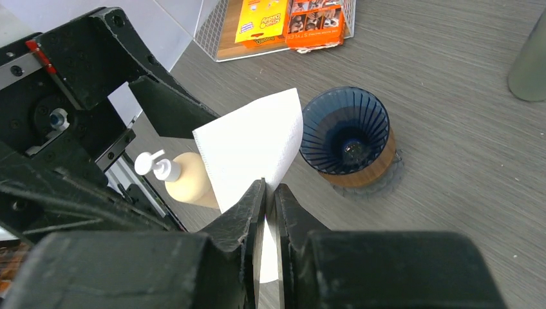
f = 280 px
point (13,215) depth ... 14.6cm.
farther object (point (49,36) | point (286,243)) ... Point (49,36).
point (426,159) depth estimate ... 38.6cm.
